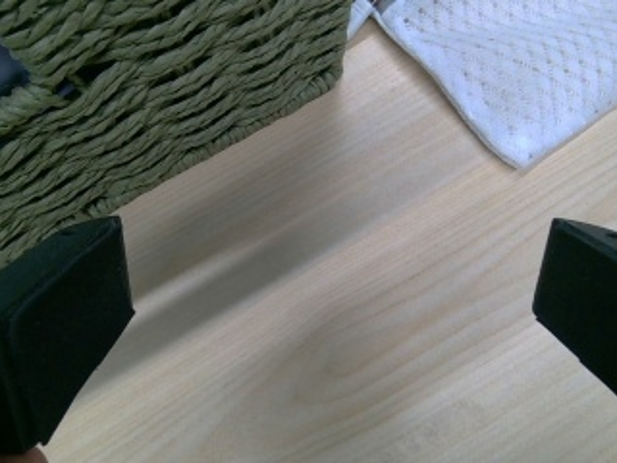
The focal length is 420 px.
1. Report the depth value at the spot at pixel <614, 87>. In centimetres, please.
16.8
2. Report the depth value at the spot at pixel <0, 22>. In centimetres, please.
7.8
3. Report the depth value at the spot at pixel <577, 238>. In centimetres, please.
8.0
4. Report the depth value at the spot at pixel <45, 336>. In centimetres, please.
6.4
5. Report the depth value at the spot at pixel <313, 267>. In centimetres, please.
15.6
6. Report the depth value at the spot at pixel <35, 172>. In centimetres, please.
11.7
